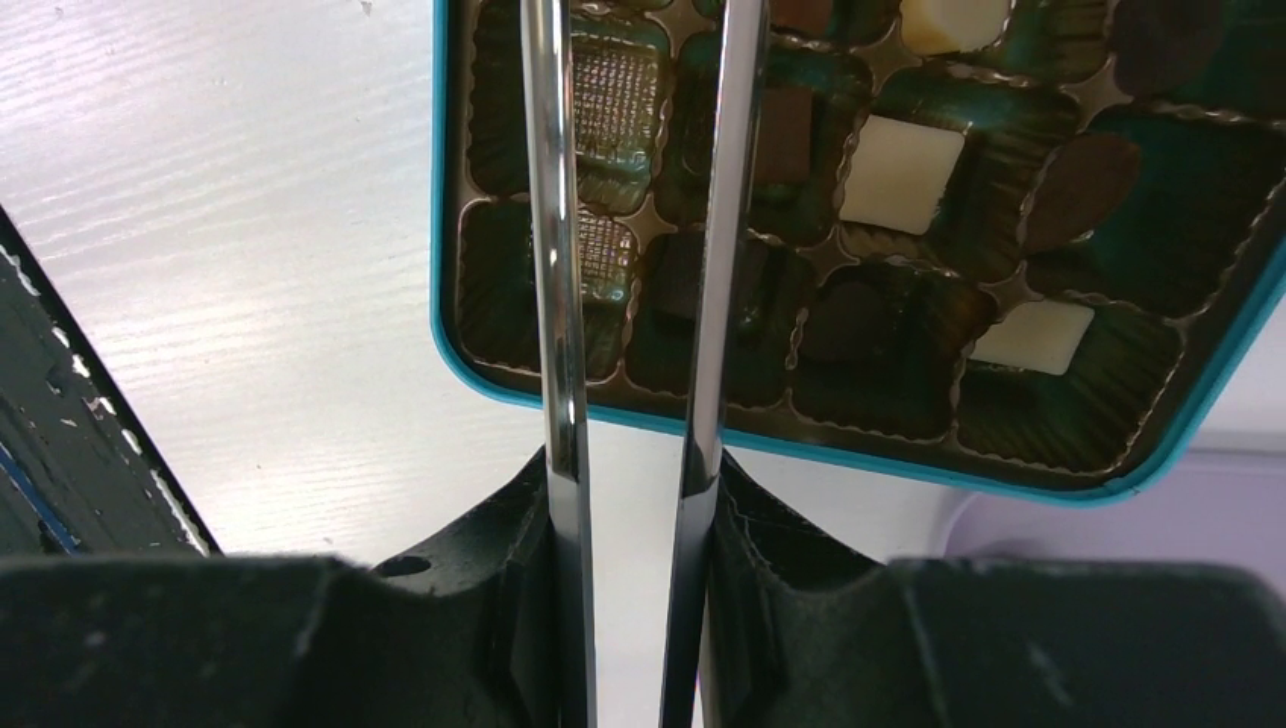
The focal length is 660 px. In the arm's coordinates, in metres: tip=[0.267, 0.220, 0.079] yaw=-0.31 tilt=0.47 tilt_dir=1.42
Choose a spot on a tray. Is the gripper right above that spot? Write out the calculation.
Tray: at (922, 413)
Where the gripper would land: (638, 409)
Gap right in the image ≈ 0.074 m
Gap up in the image ≈ -0.005 m
Image right, in the arm's axes = (cos(yaw), sin(yaw)) = (cos(-0.31), sin(-0.31)) = (0.952, -0.305)
Image up, in the arm's axes = (-sin(yaw), cos(yaw)) = (0.305, 0.952)
Move = gap right × image right + gap up × image up = 0.074 × (0.952, -0.305) + (-0.005) × (0.305, 0.952) = (0.069, -0.027) m
New position = tip + move = (0.267, 0.220) + (0.069, -0.027) = (0.336, 0.193) m
Distance to move = √(0.069² + (-0.027)²) = 0.074 m
Lined up (within 0.02 m)? 0.074 ≥ 0.02, so no
